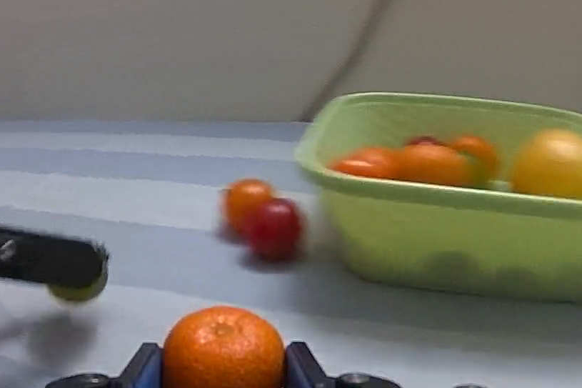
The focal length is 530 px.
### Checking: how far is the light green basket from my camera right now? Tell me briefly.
Depth: 176 millimeters.

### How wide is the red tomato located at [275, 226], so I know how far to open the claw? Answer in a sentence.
My estimate is 25 millimeters.

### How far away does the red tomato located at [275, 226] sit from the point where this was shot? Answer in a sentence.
I'd say 229 millimeters.

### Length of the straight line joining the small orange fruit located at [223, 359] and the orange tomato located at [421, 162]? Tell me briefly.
About 140 millimeters, straight-line.

